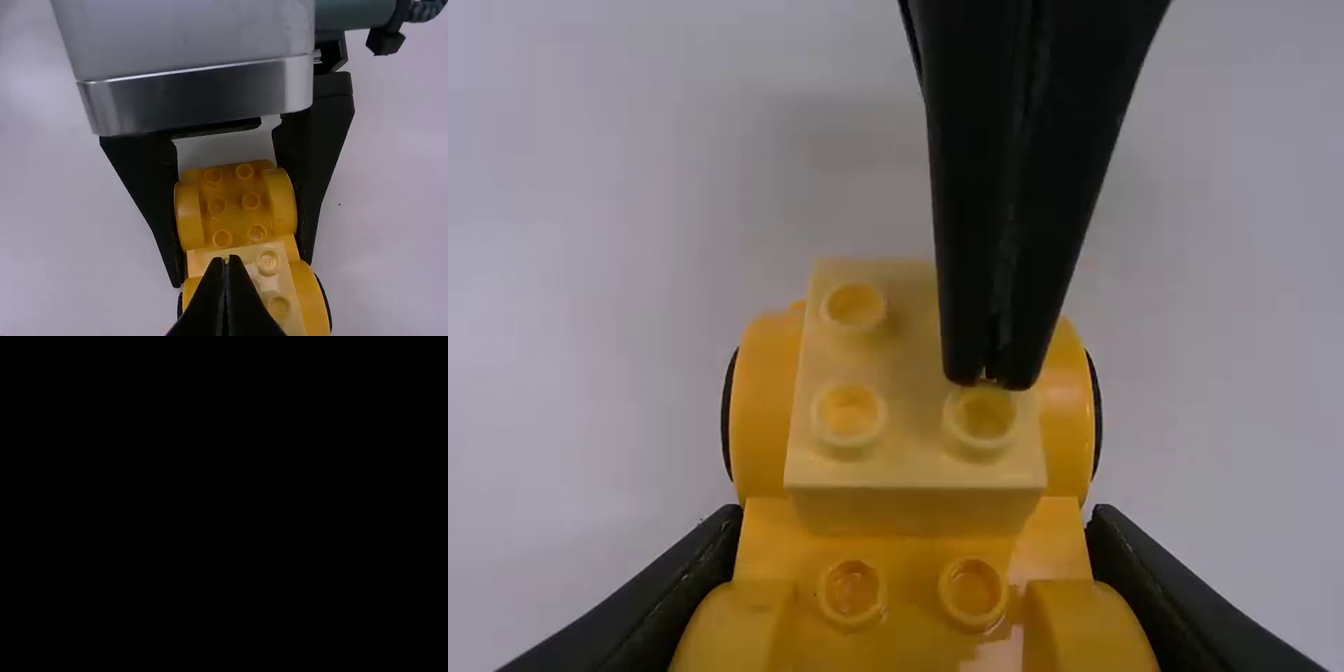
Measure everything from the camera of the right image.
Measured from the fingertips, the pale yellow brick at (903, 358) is 1.6 inches away.
